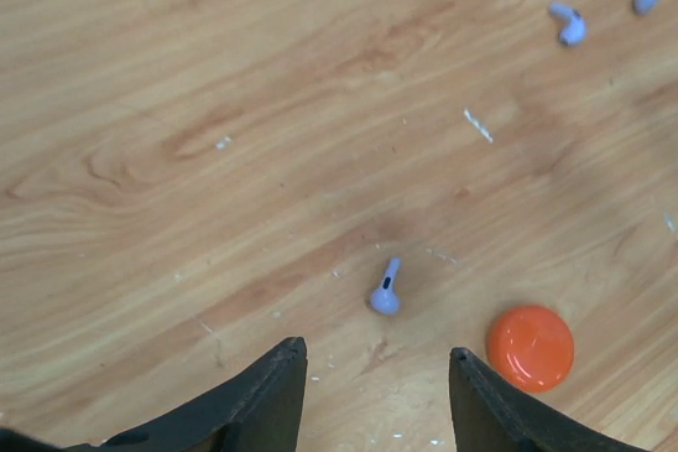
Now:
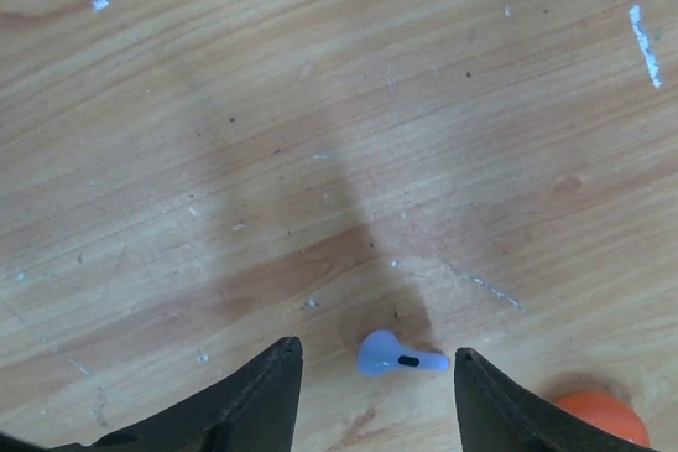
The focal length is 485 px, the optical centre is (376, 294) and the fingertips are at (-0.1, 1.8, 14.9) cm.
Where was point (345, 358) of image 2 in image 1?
[362, 305]
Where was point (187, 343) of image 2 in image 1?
[267, 306]
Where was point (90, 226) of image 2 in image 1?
[214, 245]
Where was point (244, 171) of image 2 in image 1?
[290, 208]
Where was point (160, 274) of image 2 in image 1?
[250, 266]
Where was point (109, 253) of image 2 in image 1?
[223, 258]
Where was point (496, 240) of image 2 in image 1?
[432, 226]
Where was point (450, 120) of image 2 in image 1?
[390, 171]
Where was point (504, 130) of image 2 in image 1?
[419, 171]
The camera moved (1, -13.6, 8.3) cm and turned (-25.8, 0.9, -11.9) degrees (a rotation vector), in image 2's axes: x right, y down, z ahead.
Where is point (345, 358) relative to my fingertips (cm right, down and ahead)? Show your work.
In image 1: (362, 305)
Lens distortion: small
With the camera's turn undone = (362, 305) rotated by (25.8, -0.9, 11.9) degrees = (375, 70)
Parallax in y = 70 - 358 = -288 px
Pixels from centre = 70 - 294 = -224 px
Depth = (focal length · move down - pixels from centre · move ahead) / parallax = (485 · (-13.6) - (-224) · 8.3) / (-288) = (-6596 - (-1859.2)) / (-288) = -4736.8 / (-288) = 16.4 cm
Right of the camera = (x - centre x) · depth / focal length = (345 - 376) · 16.4 / 485 = -1.0 cm
Down from the camera = (y - centre y) · depth / focal length = (358 - 294) · 16.4 / 485 = 2.2 cm
Offset = (right, down, depth) - fingertips = (-1.0, 2.2, 16.4) - (-0.1, 1.8, 14.9) = (-0.9, 0.4, 1.5) cm
Between the fingers? maybe
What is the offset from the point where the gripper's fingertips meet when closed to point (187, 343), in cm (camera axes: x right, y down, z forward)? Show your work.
In image 1: (267, 306)
Lens distortion: small
With the camera's turn undone = (267, 306) rotated by (25.8, -0.9, 11.9) degrees = (271, 48)
Parallax in y = 48 - 343 = -295 px
Pixels from centre = 48 - 294 = -246 px
Depth = (focal length · move down - pixels from centre · move ahead) / parallax = (485 · (-13.6) - (-246) · 8.3) / (-295) = (-6596 - (-2041.8)) / (-295) = -4554.2 / (-295) = 15.4 cm
Right of the camera = (x - centre x) · depth / focal length = (187 - 376) · 15.4 / 485 = -6.0 cm
Down from the camera = (y - centre y) · depth / focal length = (343 - 294) · 15.4 / 485 = 1.6 cm
Offset = (right, down, depth) - fingertips = (-6.0, 1.6, 15.4) - (-0.1, 1.8, 14.9) = (-5.9, -0.2, 0.5) cm
Between the fingers? no
